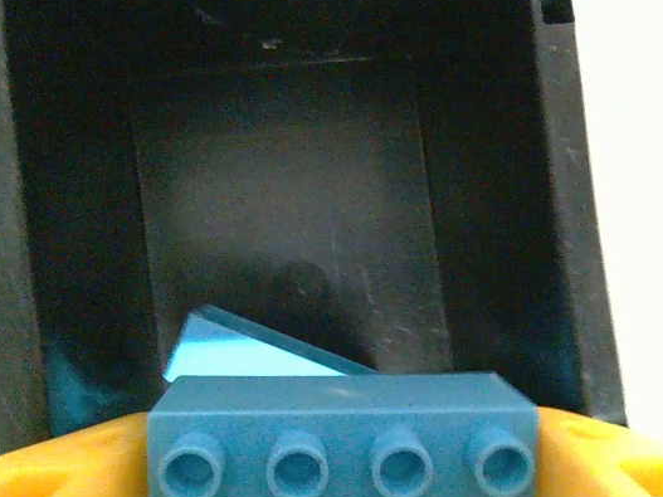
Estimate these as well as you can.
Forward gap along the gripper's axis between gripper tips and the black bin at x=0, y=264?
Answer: 8 millimeters
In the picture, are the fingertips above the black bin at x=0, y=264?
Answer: nope
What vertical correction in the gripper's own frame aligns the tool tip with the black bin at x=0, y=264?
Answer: up by 32 millimeters
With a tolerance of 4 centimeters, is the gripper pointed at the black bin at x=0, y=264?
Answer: nope
